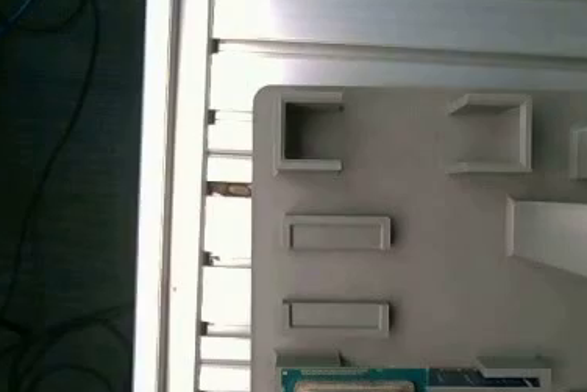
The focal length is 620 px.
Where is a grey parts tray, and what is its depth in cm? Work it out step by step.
Pixel: (384, 186)
Edge pixels: (446, 366), (448, 89)
Size in the image = √((448 - 446)² + (366 - 89)²) = 277 px
Real size ≈ 15.4 cm
Distance = focal length · real size / size in the image = 620 · 15.4 / 277 = 34.5 cm
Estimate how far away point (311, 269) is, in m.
0.34
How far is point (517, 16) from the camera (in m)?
0.34
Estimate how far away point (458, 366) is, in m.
0.34
